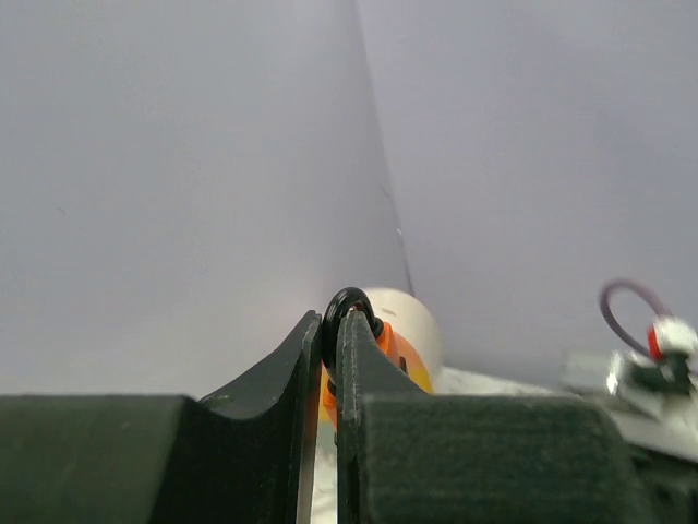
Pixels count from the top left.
pixel (x=315, y=75) distance to camera: 805 millimetres.
depth of pixel (x=488, y=199): 818 millimetres.
depth at pixel (x=536, y=262): 787 millimetres.
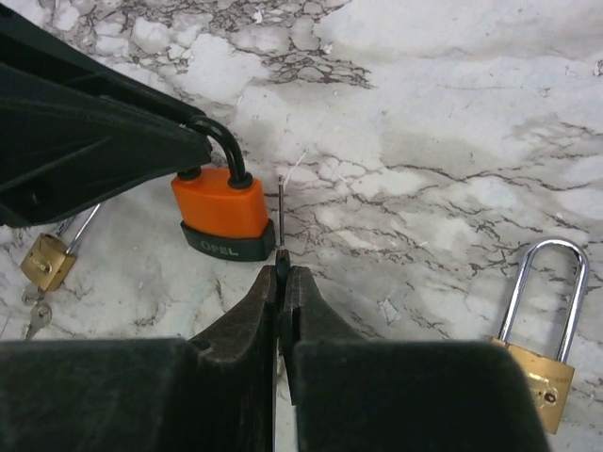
pixel (x=564, y=120) distance to camera: 164 millimetres.
depth of pixel (x=183, y=330): 202 millimetres.
depth at pixel (x=194, y=301): 204 millimetres.
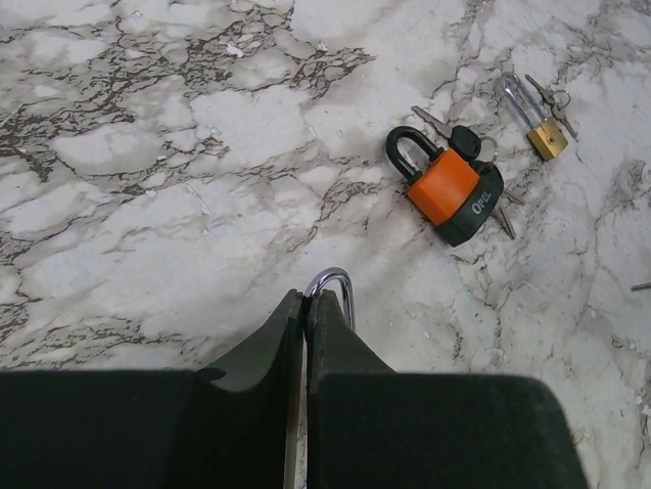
pixel (x=311, y=260) distance to camera: 193 millimetres.
depth of pixel (x=453, y=439): 31 millimetres.
depth at pixel (x=599, y=348): 272 millimetres.
